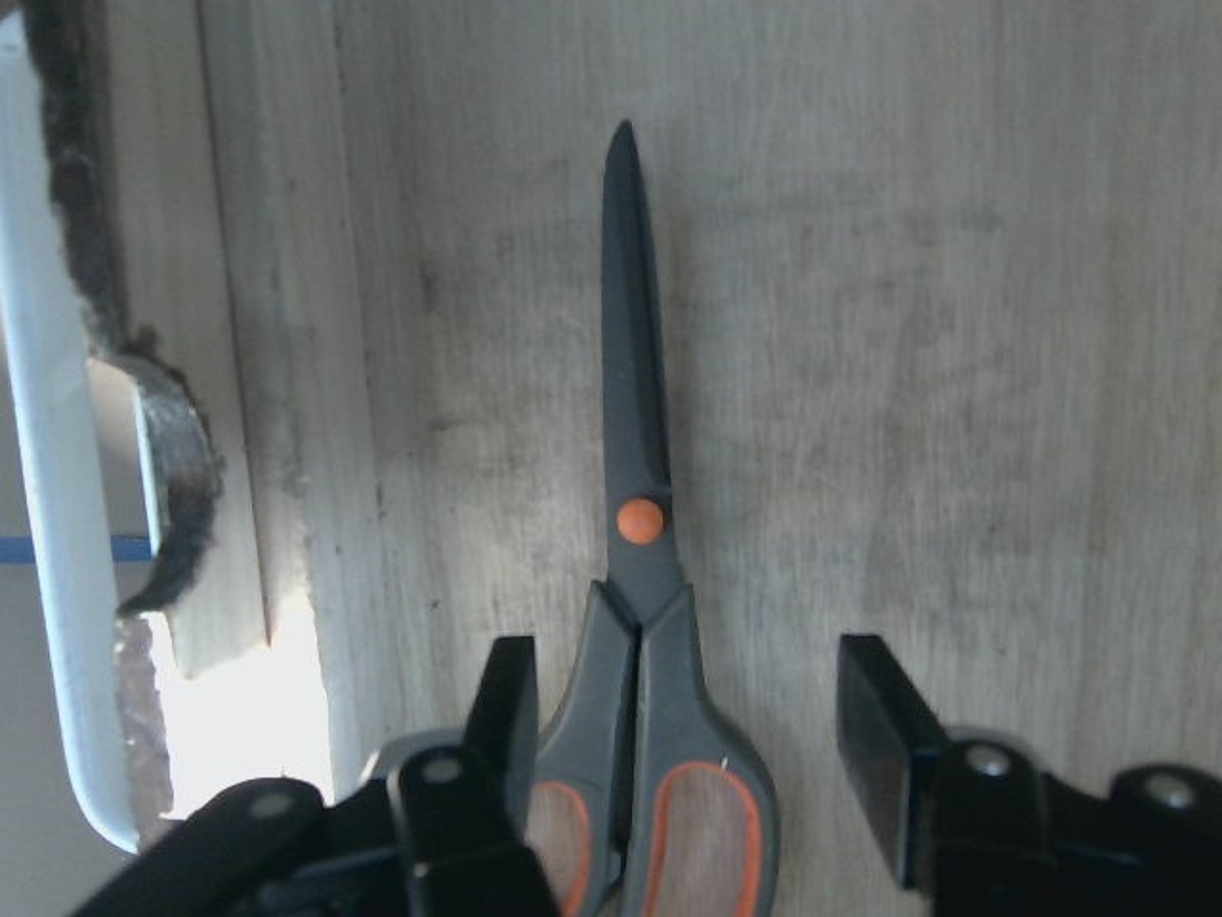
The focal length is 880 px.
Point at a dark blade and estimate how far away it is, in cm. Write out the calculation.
Pixel: (646, 574)
Edges: (607, 153), (649, 619)
Size in the image = sqrt((649 - 607)^2 + (619 - 153)^2) = 468 px
Real size ≈ 9.6 cm
Depth = focal length * real size / size in the image = 880 * 9.6 / 468 = 18.1 cm
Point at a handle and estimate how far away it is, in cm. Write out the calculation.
Pixel: (707, 826)
Edges: (637, 749), (760, 758)
Size in the image = sqrt((760 - 637)^2 + (758 - 749)^2) = 123 px
Real size ≈ 2.7 cm
Depth = focal length * real size / size in the image = 880 * 2.7 / 123 = 19.3 cm
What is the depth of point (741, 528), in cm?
19.0
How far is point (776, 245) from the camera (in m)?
0.184
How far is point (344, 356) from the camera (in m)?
0.177
